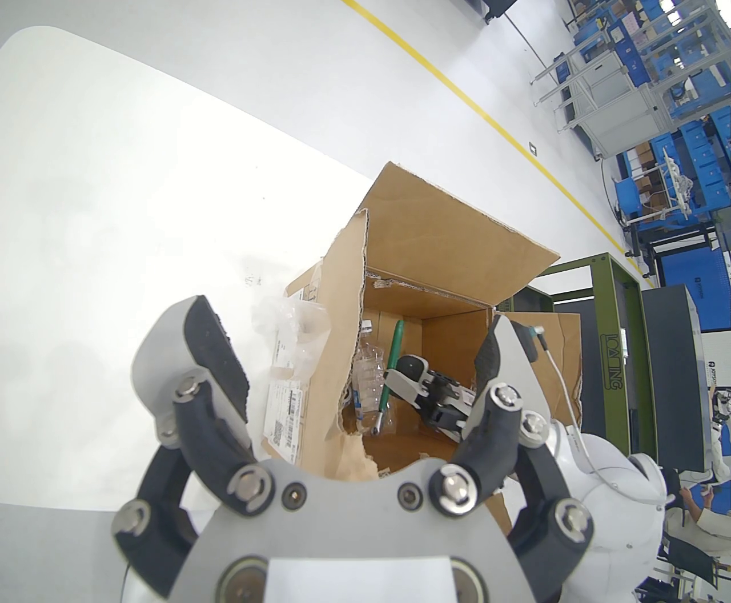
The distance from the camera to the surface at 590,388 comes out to 38.9 inches.
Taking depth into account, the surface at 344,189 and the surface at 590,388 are 45.5 inches apart.
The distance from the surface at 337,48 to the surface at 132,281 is 68.9 inches.
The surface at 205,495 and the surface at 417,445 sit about 12.1 inches from each other.
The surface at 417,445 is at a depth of 16.9 inches.
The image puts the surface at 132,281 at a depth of 13.2 inches.
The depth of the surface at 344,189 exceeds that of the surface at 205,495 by 7.4 inches.
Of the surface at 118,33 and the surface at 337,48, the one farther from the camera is the surface at 337,48.
